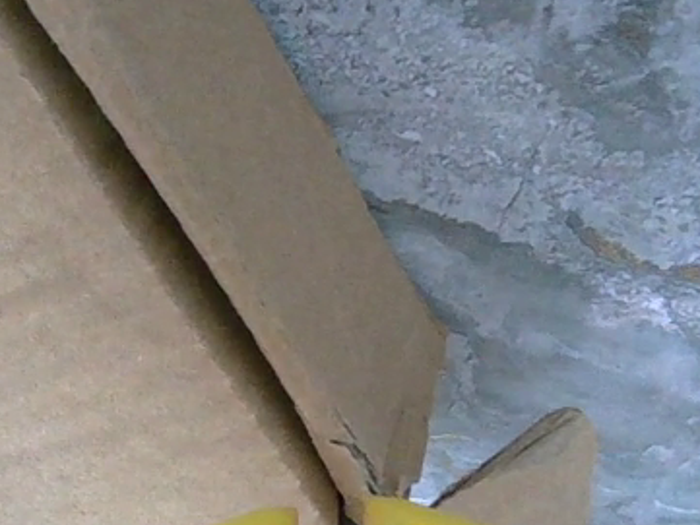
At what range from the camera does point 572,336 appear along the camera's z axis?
0.154 metres

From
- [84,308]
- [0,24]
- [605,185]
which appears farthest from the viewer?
[605,185]

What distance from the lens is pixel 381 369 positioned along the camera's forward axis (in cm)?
12.8

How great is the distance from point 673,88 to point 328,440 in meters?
0.080

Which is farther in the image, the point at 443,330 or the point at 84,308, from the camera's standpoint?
the point at 443,330

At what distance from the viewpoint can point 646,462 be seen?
164 mm

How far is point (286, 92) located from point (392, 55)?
0.068ft

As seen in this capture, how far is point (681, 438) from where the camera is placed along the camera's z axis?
15.9cm

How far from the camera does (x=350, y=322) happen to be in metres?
0.123

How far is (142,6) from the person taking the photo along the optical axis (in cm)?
9.7

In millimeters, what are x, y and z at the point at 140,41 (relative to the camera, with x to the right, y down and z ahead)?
(-26, -28, 93)

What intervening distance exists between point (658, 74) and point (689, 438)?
0.077 meters

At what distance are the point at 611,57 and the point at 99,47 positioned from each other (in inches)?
3.25

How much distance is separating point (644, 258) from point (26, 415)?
113 mm

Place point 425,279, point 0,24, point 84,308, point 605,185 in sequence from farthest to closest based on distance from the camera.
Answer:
point 425,279 > point 605,185 > point 84,308 > point 0,24

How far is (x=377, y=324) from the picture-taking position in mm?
133

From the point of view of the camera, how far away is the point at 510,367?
16.1 cm

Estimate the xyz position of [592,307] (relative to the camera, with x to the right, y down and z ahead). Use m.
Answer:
(0.047, 0.009, 0.149)

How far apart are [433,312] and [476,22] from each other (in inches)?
2.37

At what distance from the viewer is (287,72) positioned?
0.441 ft

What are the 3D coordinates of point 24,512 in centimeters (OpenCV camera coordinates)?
(-6.3, 4.8, 14.4)

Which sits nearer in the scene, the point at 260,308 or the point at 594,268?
the point at 260,308

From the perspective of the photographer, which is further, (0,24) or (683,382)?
(683,382)
